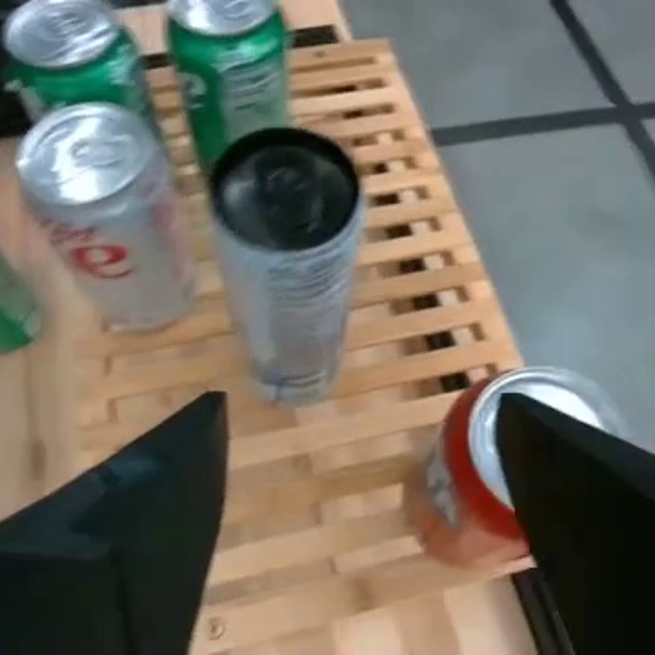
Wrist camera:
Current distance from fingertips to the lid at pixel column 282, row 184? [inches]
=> approximately 4.7 inches
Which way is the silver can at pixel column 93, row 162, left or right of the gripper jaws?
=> left
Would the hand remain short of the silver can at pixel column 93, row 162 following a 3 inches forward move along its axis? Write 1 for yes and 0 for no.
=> 1
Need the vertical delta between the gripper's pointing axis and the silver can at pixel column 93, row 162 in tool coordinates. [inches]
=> up 1.2 inches
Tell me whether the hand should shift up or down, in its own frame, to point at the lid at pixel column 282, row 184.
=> up
